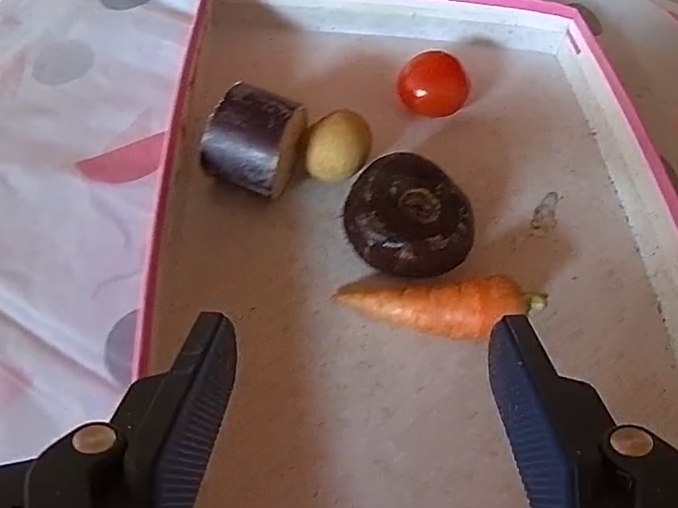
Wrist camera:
1. Which direction, right or left, should a viewer glance to move from the cut dark cylinder @ [250, 136] over to the carrot in this picture?
right
2. After a quarter turn clockwise, is the carrot above or below the cut dark cylinder @ [250, 136]?
below
3. Sweeping sideways from the photo's centre, which direction gets you to the pink-rimmed tray @ [619, 223] before you hit the edge, left or right?
right
4. If the photo is trimmed a little at a time from the top, which of the carrot or the dark round fruit @ [408, 213] gets cut off first?
the dark round fruit
5. Which border of the frame, right or left, lies nearest the pink-rimmed tray @ [619, 223]?
right
